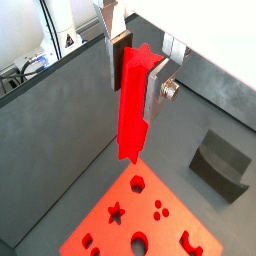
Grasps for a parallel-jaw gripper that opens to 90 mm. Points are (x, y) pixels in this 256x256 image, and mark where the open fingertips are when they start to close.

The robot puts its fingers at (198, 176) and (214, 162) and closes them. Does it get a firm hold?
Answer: Yes

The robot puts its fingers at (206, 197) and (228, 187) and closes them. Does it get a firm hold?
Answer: No

